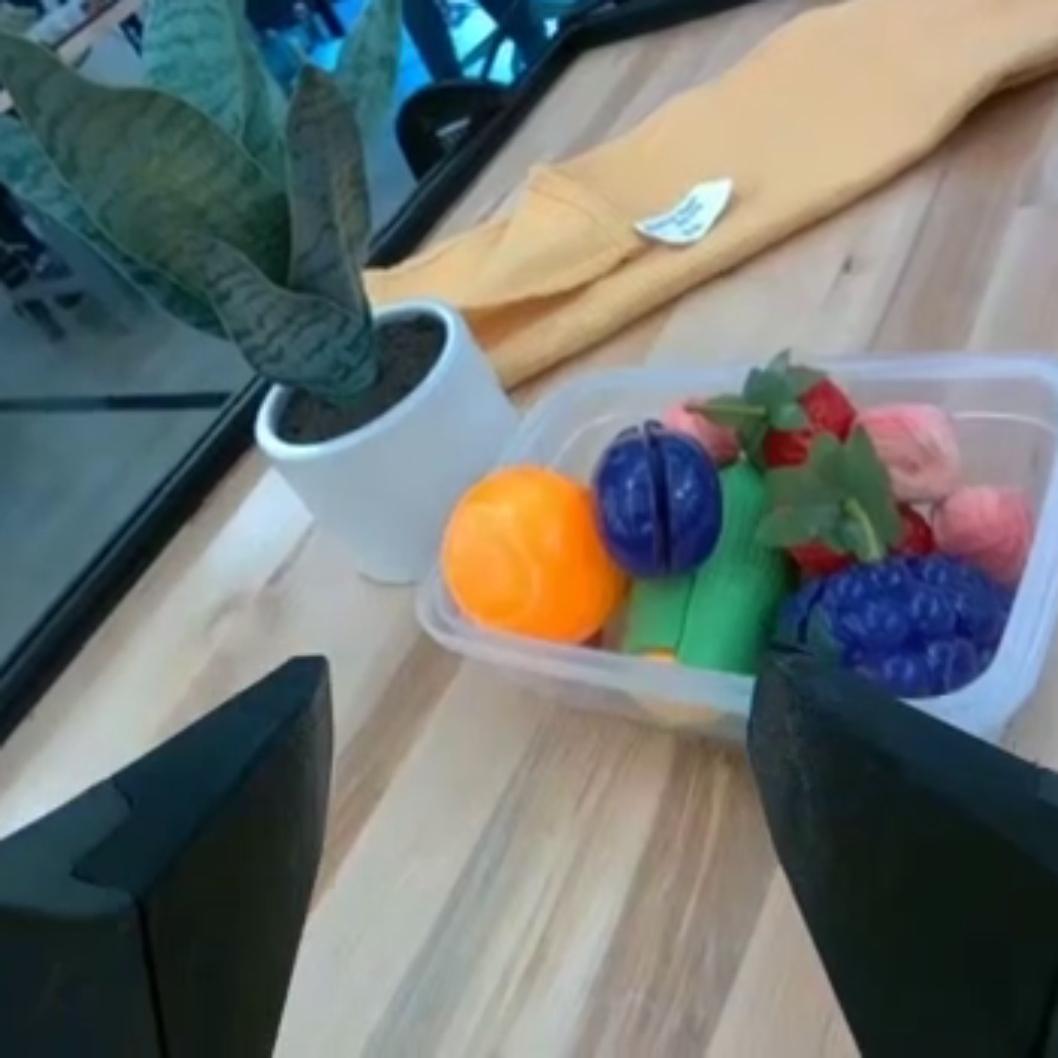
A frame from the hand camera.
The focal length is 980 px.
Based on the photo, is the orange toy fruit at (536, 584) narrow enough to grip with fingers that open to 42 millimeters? No
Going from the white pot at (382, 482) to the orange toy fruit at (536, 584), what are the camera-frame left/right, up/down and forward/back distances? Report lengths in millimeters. right by 49 / down by 33 / back by 90
